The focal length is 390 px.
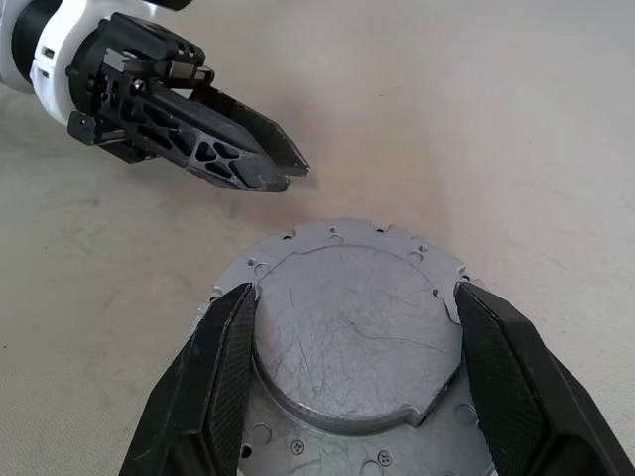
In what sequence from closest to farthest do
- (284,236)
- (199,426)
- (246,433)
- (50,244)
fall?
(199,426), (246,433), (284,236), (50,244)

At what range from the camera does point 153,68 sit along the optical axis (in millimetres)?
159

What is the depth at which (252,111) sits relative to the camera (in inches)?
7.70

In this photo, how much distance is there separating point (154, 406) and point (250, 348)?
3.0 centimetres

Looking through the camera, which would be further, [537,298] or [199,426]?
[537,298]

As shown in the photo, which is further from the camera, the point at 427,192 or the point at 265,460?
the point at 427,192

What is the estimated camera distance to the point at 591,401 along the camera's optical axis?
0.07m

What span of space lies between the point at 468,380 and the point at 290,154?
5.26 inches

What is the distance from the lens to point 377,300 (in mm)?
104

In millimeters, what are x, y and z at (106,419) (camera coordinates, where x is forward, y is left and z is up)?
(133, 70, -62)

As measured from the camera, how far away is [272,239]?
0.408ft

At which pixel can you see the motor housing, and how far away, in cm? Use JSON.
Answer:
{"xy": [299, 244], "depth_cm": 12.1}

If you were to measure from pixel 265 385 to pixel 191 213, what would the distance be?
4.98 inches

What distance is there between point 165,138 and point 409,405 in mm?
133

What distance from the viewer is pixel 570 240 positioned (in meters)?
0.19

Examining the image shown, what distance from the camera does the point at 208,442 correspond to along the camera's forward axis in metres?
0.06

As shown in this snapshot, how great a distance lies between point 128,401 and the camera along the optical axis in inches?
5.39

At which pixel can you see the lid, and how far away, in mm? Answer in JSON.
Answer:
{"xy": [351, 331], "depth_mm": 98}

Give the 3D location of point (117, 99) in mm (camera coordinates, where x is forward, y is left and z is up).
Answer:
(155, 78, 55)
